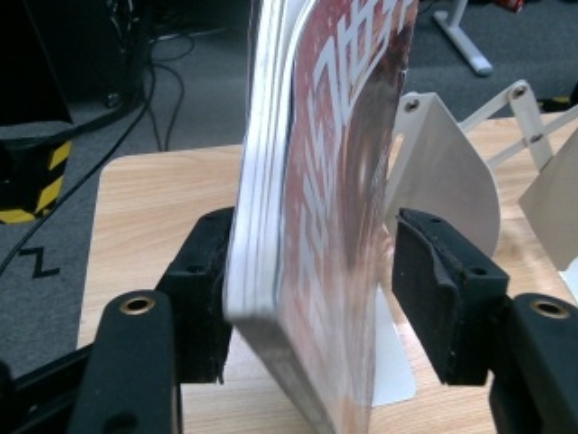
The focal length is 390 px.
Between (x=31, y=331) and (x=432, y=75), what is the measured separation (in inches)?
65.26

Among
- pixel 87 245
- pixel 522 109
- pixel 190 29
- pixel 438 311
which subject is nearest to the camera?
pixel 438 311

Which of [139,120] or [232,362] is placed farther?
[139,120]

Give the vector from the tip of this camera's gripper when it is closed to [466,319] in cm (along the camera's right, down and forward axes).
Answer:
(2.5, 1.2, -3.9)

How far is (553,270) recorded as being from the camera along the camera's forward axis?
1.153 feet

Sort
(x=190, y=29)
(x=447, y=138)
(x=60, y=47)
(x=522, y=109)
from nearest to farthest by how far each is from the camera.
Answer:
(x=447, y=138) → (x=522, y=109) → (x=60, y=47) → (x=190, y=29)

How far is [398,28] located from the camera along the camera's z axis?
0.17 metres

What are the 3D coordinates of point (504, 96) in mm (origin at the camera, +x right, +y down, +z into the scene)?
(144, -80, 263)

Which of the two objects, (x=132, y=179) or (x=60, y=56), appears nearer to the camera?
(x=132, y=179)

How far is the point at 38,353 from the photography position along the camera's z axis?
87.1 centimetres

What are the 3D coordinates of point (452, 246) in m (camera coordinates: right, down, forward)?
(0.035, 0.006, 0.084)

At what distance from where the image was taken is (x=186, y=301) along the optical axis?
0.232 ft

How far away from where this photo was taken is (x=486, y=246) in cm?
21.8

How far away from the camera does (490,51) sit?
1.76m

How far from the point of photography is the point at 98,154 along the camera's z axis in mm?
1244

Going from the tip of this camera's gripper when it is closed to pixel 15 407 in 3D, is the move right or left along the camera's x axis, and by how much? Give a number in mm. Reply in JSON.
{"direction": "left", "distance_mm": 47}

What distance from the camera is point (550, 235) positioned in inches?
13.09

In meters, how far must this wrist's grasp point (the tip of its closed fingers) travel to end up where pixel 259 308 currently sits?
0.06

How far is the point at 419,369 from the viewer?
29.6cm

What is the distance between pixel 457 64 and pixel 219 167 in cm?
163.3

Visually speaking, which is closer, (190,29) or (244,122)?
(244,122)

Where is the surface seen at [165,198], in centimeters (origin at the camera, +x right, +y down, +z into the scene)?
(-12.2, -1.9, 38.1)

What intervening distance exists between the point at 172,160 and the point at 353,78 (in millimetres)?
311

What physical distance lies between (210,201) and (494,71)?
5.621 ft

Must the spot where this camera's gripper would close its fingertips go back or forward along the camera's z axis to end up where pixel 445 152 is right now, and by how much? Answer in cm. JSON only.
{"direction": "forward", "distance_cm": 12.9}

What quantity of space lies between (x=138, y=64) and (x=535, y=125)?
141.8 centimetres

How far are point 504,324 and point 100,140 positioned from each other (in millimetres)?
1409
